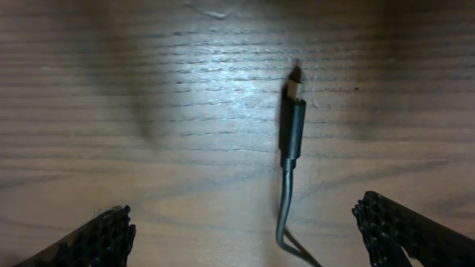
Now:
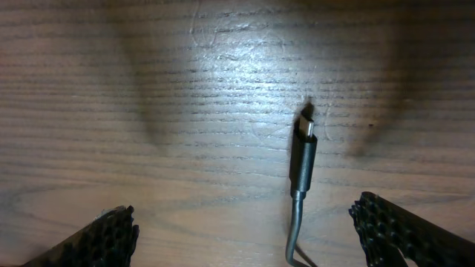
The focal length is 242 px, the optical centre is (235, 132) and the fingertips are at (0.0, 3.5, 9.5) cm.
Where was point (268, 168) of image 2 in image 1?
[256, 142]
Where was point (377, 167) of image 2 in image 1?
[362, 135]
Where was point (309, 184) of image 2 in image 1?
[299, 150]
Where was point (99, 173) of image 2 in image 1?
[74, 160]
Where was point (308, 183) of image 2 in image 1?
[298, 149]
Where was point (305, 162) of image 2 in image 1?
[295, 126]
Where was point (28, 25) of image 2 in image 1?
out of view
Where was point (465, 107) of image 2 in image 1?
[444, 65]
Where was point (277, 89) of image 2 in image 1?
[264, 51]
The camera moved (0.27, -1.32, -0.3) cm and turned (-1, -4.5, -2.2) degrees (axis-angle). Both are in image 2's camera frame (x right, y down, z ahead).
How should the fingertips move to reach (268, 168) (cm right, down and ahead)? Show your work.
Same point in image 1: (256, 142)
Lens distortion: small
With the camera's turn undone = (256, 142) rotated by (1, 4.5, 2.2) degrees = (275, 139)
Shift in y = 139 - 168 = -29 px
Pixels from centre = 139 - 132 = 7 px
Depth = (focal length · move down - pixels from centre · move ahead) / shift = (242 · (-1.32) - 7 · (-0.3)) / (-29) = (-319.44 - (-2.1)) / (-29) = -317.34 / (-29) = 10.9 cm
Right of the camera = (x - centre x) · depth / focal length = (268 - 235) · 10.9 / 242 = 1.5 cm
Down from the camera = (y - centre y) · depth / focal length = (168 - 132) · 10.9 / 242 = 1.6 cm
From the fingertips = (right, down, depth) - fingertips = (1.5, 1.6, 10.9) - (0.0, 3.5, 9.5) = (1.5, -1.9, 1.4) cm
Between the fingers? no
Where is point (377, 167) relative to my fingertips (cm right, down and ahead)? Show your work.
Same point in image 1: (362, 135)
Lens distortion: small
With the camera's turn undone = (362, 135) rotated by (1, 4.5, 2.2) degrees = (387, 136)
Shift in y = 136 - 167 = -31 px
Pixels from centre = 136 - 132 = 4 px
Depth = (focal length · move down - pixels from centre · move ahead) / shift = (242 · (-1.32) - 4 · (-0.3)) / (-31) = (-319.44 - (-1.2)) / (-31) = -318.24 / (-31) = 10.3 cm
Right of the camera = (x - centre x) · depth / focal length = (377 - 235) · 10.3 / 242 = 6.0 cm
Down from the camera = (y - centre y) · depth / focal length = (167 - 132) · 10.3 / 242 = 1.5 cm
From the fingertips = (right, down, depth) - fingertips = (6.0, 1.5, 10.3) - (0.0, 3.5, 9.5) = (6.0, -2.0, 0.8) cm
Between the fingers? no
